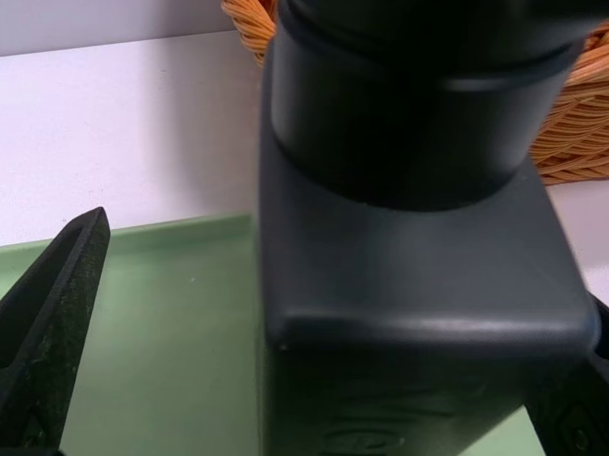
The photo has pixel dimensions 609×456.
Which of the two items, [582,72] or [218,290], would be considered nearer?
[582,72]

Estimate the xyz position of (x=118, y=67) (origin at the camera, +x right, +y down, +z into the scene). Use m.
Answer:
(-0.106, -0.092, 0.254)

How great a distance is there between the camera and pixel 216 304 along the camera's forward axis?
156mm

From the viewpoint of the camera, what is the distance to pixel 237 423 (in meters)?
0.132

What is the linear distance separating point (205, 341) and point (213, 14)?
214 millimetres

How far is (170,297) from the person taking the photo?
156mm

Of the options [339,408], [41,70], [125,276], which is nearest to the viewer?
[339,408]

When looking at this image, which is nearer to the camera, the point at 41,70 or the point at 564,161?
the point at 564,161

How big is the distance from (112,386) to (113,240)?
0.173 feet

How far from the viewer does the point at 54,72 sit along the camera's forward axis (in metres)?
0.248

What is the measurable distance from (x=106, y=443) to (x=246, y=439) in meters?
0.040

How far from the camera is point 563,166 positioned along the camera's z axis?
7.86 inches

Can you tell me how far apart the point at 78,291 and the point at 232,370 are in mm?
64

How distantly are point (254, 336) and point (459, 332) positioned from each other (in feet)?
0.351

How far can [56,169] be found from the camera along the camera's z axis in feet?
0.647

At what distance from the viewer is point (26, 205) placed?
18.2cm

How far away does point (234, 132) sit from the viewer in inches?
8.72

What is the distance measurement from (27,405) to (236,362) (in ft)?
0.264

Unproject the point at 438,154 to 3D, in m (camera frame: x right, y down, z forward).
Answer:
(0.015, -0.008, 0.055)

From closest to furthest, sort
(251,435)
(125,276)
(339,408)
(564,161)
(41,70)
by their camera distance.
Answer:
(339,408) < (251,435) < (125,276) < (564,161) < (41,70)

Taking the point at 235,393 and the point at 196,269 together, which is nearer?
the point at 235,393

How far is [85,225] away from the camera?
0.104 metres

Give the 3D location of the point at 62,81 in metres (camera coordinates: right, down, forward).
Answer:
(-0.135, -0.082, 0.244)
